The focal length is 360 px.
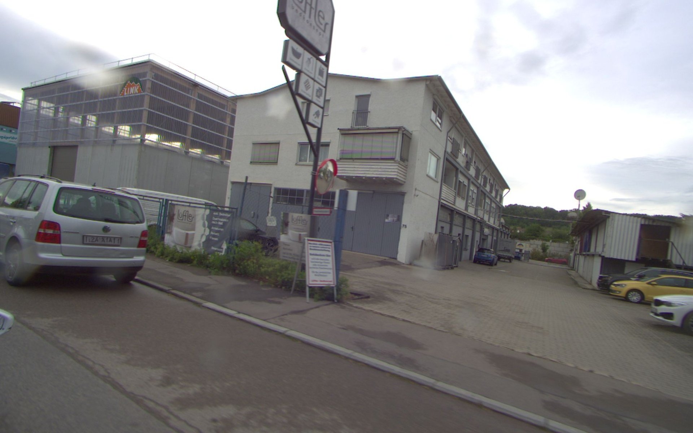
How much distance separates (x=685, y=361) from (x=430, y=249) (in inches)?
544

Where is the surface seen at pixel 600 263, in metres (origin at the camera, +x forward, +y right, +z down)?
(23.27, 16.47, 2.33)

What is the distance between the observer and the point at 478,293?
11970 mm

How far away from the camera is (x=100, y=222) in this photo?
5.55 meters

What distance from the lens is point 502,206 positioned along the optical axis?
5054 cm

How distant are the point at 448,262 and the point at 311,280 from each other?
1534 centimetres

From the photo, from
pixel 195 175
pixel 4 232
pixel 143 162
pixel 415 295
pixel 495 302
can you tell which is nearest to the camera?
pixel 4 232

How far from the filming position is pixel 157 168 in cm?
3077

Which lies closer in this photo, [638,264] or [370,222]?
[370,222]

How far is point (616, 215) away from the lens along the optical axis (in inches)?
844

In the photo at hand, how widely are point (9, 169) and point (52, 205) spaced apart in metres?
52.7

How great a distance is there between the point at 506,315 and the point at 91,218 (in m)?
8.61

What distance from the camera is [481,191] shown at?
36.9m

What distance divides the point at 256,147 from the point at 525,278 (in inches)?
790

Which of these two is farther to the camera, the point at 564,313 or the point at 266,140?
the point at 266,140

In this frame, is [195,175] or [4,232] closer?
[4,232]

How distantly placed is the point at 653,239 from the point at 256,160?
81.3 ft

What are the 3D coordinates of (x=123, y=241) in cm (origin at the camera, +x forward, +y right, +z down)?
(590, -372, 25)

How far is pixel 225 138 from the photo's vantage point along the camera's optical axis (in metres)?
36.5

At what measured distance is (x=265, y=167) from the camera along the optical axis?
948 inches

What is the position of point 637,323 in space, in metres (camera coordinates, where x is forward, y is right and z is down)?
(10.05, 8.17, 2.65)

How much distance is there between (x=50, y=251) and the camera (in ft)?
16.9

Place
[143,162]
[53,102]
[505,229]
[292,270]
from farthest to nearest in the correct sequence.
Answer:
[505,229], [53,102], [143,162], [292,270]
